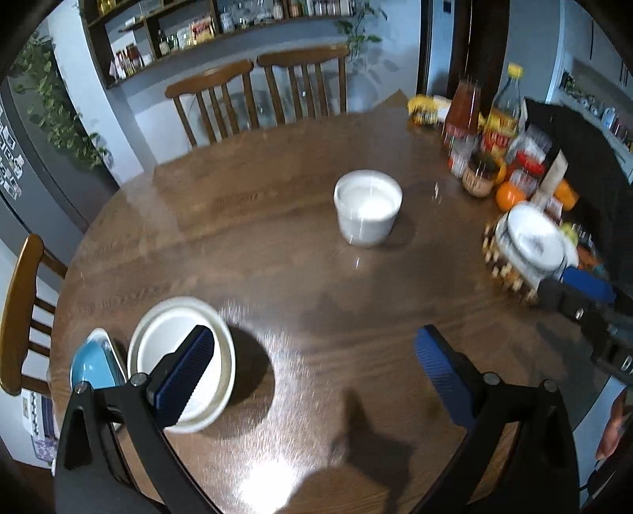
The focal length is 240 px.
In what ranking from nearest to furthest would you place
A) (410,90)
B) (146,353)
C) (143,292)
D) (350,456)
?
1. (350,456)
2. (146,353)
3. (143,292)
4. (410,90)

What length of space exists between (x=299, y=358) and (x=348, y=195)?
0.695 feet

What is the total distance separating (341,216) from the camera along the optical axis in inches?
11.55

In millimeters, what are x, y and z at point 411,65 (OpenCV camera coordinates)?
(579, -1198, 1063)

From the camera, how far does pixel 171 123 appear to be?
106.5cm

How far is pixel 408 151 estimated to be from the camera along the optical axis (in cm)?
44.7

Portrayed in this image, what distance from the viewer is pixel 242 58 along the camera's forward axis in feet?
2.911

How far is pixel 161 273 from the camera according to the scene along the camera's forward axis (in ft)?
1.077

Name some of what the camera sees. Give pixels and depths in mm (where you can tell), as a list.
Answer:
- round wooden table (257, 245): 340 mm
- white straight-sided cup (368, 208): 327 mm
- white bowl (166, 336): 234 mm
- blue bowl (93, 364)

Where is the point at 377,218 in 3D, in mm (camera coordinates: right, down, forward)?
(67, -46, 267)

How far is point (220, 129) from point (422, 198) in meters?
1.085

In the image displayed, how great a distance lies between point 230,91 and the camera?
100.7 cm

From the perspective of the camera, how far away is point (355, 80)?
3.703ft

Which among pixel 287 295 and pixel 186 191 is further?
pixel 186 191

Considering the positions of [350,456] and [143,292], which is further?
[143,292]

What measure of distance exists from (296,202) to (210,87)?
0.961 meters

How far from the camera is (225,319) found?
28.1cm

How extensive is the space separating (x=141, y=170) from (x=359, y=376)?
1518 millimetres
